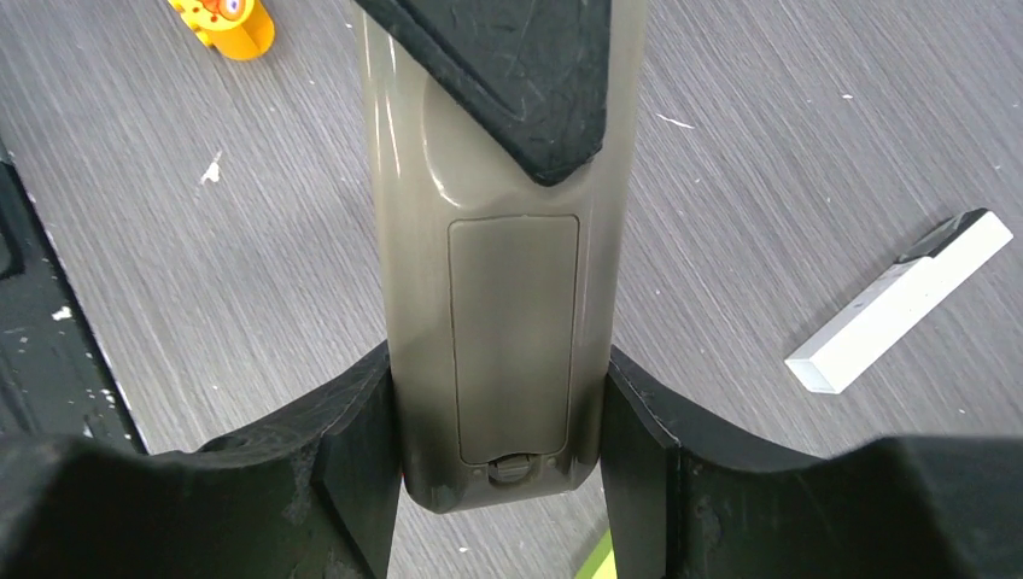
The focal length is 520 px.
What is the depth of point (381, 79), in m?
0.08
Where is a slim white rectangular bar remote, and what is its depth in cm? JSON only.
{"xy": [953, 250], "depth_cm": 30.9}
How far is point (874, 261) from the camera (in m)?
0.33
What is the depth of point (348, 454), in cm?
8.6
